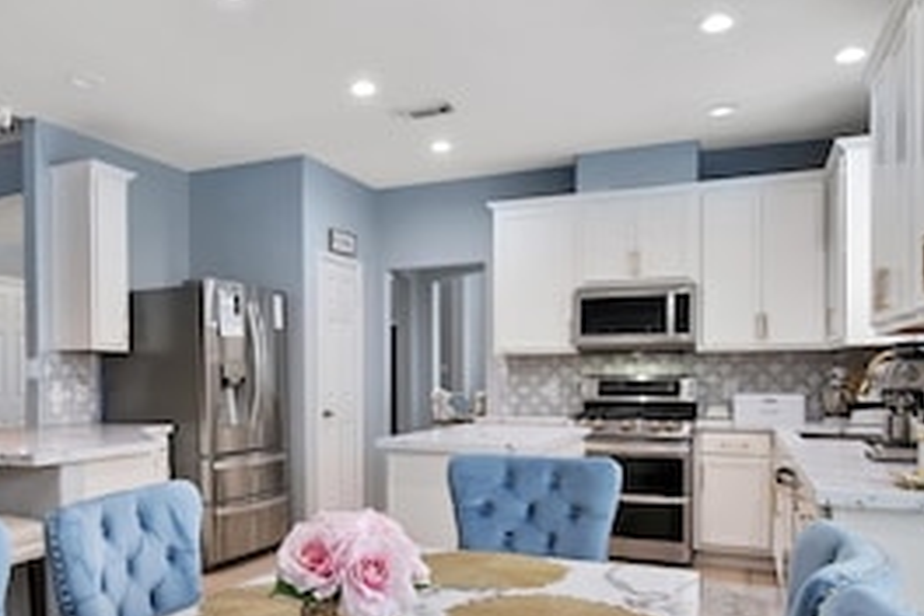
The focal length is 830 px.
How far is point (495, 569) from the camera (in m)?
1.88
